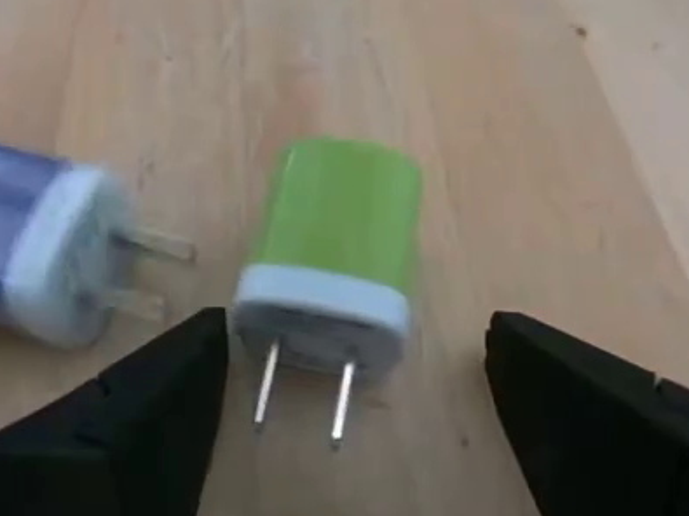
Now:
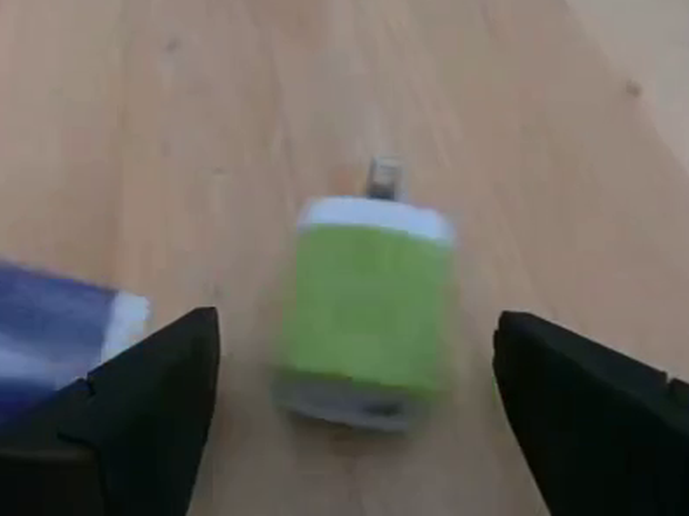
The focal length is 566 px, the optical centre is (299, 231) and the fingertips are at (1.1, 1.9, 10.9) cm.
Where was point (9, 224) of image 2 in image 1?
out of view
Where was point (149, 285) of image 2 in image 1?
[87, 151]
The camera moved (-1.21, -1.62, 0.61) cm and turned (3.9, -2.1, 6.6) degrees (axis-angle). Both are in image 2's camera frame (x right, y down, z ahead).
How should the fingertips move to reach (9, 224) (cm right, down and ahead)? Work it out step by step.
In image 1: out of view, so can't triangulate
Depth ≈ 14.1 cm
Right of the camera = (x - centre x) * depth / focal length = (9 - 299) * 14.1 / 566 = -7.2 cm
Down from the camera = (y - centre y) * depth / focal length = (224 - 231) * 14.1 / 566 = -0.2 cm
From the fingertips = (right, down, depth) - fingertips = (-7.2, -0.2, 14.1) - (1.1, 1.9, 10.9) = (-8.3, -2.1, 3.2) cm
Between the fingers? no
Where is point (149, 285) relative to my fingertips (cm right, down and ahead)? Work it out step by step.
In image 1: (87, 151)
Lens distortion: small
Corrected for the turn = (87, 151) rotated by (-3.9, 2.1, -6.6) degrees = (106, 214)
Shift in y = 214 - 285 = -71 px
Pixels from centre = 214 - 231 = -17 px
Depth = (focal length * move down - pixels from centre * move ahead) / shift = (566 * (-1.62) - (-17) * 0.61) / (-71) = (-916.92 - (-10.37)) / (-71) = -906.55 / (-71) = 12.8 cm
Right of the camera = (x - centre x) * depth / focal length = (149 - 299) * 12.8 / 566 = -3.4 cm
Down from the camera = (y - centre y) * depth / focal length = (285 - 231) * 12.8 / 566 = 1.2 cm
From the fingertips = (right, down, depth) - fingertips = (-3.4, 1.2, 12.8) - (1.1, 1.9, 10.9) = (-4.5, -0.7, 1.9) cm
Between the fingers? no
